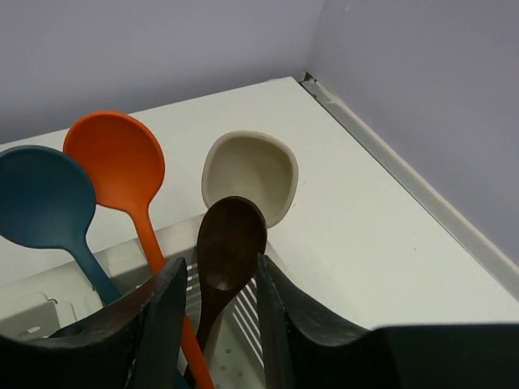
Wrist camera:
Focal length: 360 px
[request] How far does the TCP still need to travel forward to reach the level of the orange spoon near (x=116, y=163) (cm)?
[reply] Approx. 3.9 cm.
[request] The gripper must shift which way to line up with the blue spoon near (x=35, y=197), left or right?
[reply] Left.
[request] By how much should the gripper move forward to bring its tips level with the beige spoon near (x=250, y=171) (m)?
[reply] Approx. 0.048 m.
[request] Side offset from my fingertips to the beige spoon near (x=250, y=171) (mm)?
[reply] Right by 14 mm.
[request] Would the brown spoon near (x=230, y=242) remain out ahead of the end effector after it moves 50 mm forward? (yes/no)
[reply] No.
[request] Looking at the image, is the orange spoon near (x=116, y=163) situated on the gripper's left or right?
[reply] Left.
